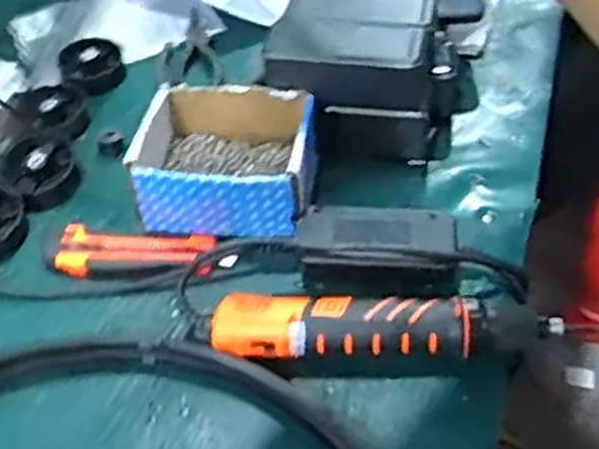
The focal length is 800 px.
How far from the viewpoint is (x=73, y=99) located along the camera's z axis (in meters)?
0.76

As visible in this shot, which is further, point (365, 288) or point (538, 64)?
point (538, 64)

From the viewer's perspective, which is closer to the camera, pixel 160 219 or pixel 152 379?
pixel 152 379

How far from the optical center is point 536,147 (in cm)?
68.2

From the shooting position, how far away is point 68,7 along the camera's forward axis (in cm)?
85.2

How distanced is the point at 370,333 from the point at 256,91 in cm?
23.2

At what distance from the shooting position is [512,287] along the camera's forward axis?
593 millimetres

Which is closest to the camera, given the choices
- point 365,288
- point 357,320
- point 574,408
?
point 357,320

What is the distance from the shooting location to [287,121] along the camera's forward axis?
67.1 centimetres

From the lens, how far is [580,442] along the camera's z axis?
1267 millimetres

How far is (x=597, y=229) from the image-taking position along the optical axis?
4.471 feet

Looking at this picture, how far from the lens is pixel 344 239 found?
0.59 metres

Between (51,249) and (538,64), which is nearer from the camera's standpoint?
(51,249)

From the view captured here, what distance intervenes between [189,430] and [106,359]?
0.08 meters

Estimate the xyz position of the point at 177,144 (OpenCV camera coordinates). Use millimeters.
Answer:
(-106, -70, 696)

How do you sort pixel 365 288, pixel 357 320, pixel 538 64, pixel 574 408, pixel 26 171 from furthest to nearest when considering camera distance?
pixel 574 408
pixel 538 64
pixel 26 171
pixel 365 288
pixel 357 320

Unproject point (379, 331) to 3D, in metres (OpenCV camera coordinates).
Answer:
(0.054, 0.073, 0.546)

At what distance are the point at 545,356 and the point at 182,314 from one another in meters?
0.91

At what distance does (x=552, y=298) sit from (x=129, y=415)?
3.045 ft

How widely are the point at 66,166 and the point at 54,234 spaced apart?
66 mm

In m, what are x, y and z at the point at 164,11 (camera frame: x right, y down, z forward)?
(-0.148, -0.233, 0.870)

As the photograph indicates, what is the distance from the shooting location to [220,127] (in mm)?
687

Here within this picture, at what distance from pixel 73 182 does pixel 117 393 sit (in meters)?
0.21
